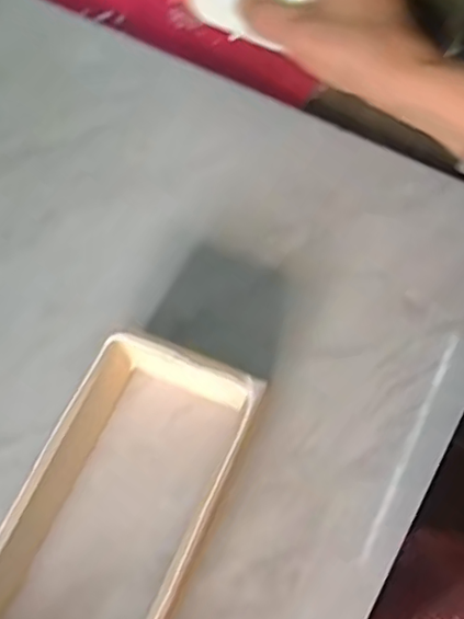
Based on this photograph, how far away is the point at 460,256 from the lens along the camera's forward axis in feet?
1.483

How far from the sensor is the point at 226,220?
1.583ft

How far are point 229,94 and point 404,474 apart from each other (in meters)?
0.318

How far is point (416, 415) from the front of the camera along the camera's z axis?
41.1 centimetres

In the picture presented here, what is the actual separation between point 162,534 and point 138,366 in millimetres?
108

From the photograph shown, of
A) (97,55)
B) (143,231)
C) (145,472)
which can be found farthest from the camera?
(97,55)

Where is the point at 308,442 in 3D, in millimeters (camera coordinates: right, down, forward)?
(49, 84, 408)

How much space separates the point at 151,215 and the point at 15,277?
0.110 m

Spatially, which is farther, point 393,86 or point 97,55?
point 97,55

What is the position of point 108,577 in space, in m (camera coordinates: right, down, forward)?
(-0.075, 0.162, 0.390)

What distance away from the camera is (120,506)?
0.406 metres

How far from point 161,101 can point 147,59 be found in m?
0.048

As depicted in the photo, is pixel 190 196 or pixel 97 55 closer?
pixel 190 196

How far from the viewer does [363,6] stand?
365mm

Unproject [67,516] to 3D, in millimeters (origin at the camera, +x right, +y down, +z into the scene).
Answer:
(-101, 128, 398)

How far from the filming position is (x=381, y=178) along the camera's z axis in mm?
488

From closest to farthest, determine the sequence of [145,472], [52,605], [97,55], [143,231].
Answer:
[52,605] → [145,472] → [143,231] → [97,55]

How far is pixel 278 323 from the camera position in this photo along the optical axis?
0.447m

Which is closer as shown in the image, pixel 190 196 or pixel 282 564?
pixel 282 564

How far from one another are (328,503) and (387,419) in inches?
2.57

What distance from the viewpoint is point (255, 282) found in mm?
463

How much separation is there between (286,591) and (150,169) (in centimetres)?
31.3

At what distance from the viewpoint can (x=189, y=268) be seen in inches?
18.21
